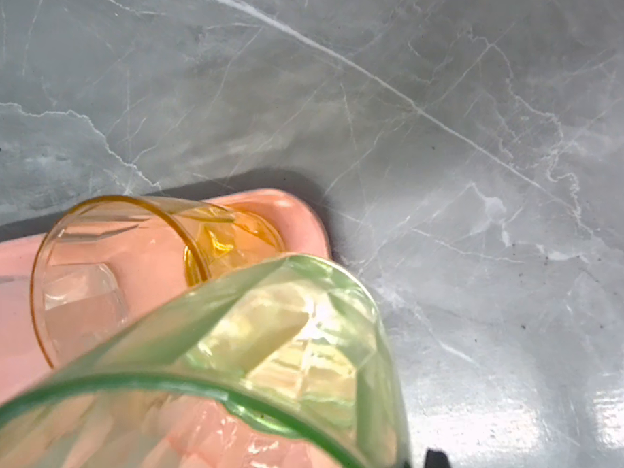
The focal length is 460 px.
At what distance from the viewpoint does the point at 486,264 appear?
0.23 m

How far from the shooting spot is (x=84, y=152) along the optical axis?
324mm

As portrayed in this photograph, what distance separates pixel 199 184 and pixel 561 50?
217 millimetres

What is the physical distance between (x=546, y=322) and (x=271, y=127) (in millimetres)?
184

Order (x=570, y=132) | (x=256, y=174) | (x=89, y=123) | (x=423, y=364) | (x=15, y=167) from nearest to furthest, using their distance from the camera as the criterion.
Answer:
1. (x=570, y=132)
2. (x=423, y=364)
3. (x=256, y=174)
4. (x=89, y=123)
5. (x=15, y=167)

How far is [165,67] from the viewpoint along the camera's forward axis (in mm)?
295

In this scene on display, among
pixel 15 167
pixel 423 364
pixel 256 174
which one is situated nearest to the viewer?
pixel 423 364

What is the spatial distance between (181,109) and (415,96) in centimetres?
14.3

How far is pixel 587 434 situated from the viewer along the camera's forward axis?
223 millimetres

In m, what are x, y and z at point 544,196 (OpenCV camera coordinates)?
(0.122, -0.019, 0.219)

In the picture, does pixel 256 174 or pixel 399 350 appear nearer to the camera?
pixel 399 350

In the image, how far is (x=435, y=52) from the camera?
0.764ft

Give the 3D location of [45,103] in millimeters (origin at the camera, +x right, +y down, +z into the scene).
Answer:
(-164, -80, 331)

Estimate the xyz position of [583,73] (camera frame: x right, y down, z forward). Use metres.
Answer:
(0.137, -0.076, 0.206)

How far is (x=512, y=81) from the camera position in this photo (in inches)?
8.65

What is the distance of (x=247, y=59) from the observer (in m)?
0.28

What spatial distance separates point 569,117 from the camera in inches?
8.29

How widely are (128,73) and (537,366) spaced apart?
289 mm

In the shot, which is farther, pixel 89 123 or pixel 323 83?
pixel 89 123

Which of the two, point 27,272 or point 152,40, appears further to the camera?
point 27,272

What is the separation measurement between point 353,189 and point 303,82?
6.4 cm

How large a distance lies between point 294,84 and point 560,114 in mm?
146

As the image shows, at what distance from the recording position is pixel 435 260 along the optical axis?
9.64 inches
